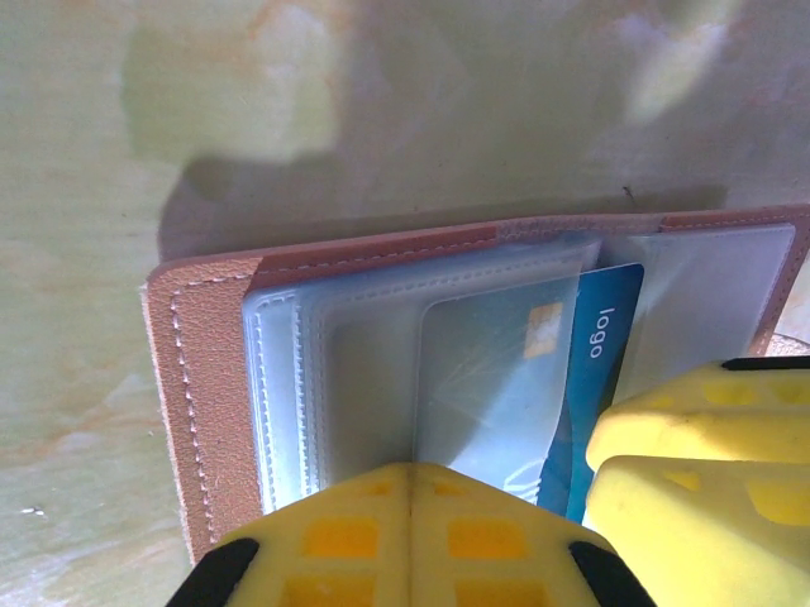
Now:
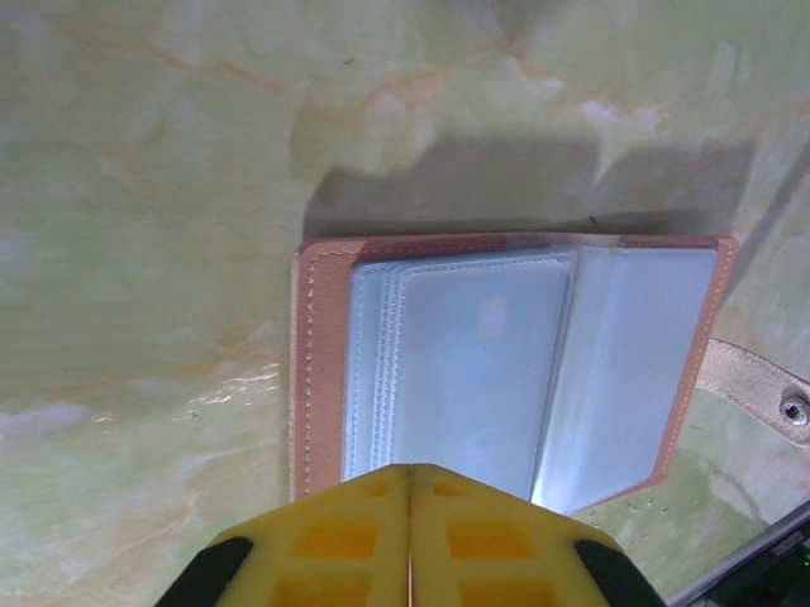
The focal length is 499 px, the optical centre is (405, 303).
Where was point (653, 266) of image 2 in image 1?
[711, 254]
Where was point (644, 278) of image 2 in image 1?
[697, 271]
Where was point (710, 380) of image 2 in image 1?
hidden
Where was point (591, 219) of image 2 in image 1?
[626, 191]
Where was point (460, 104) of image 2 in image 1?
[422, 23]
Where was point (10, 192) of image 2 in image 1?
out of view
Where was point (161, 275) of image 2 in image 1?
out of view
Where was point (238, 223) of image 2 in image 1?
[51, 234]
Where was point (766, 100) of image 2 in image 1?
out of view
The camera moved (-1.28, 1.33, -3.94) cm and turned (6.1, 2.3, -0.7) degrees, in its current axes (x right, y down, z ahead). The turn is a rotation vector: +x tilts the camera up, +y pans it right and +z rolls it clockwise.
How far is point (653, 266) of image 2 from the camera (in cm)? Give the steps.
Same point in image 1: (711, 254)
Lens distortion: small
Without the rotation = (711, 254) rotated by (-6.1, -2.3, 0.7) degrees = (683, 311)
Disparity in y = 311 - 266 = 45 px
Pixels from centre = 311 - 303 = 8 px
Depth = (focal length × move down - pixels from centre × move ahead) / disparity = (499 × 1.33 - 8 × (-3.94)) / 45 = (663.67 - (-31.52)) / 45 = 695.19 / 45 = 15.4 cm
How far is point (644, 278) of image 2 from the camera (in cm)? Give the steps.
Same point in image 1: (697, 271)
Lens distortion: small
Without the rotation = (697, 271) rotated by (-6.1, -2.3, 0.7) degrees = (671, 328)
Disparity in y = 328 - 278 = 50 px
Pixels from centre = 328 - 303 = 25 px
Depth = (focal length × move down - pixels from centre × move ahead) / disparity = (499 × 1.33 - 25 × (-3.94)) / 50 = (663.67 - (-98.5)) / 50 = 762.17 / 50 = 15.2 cm
